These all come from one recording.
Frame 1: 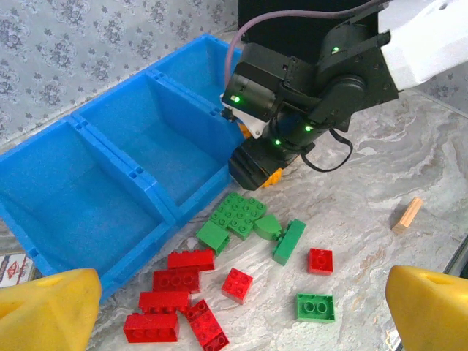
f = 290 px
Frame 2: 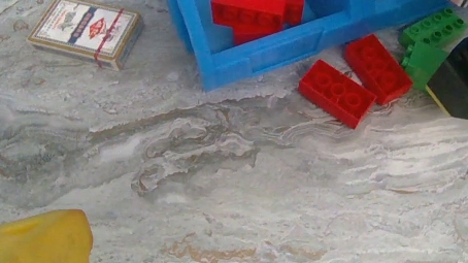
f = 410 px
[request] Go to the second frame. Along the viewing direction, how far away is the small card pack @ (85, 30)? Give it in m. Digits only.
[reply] 0.380
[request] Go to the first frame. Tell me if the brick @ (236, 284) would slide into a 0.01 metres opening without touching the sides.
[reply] No.
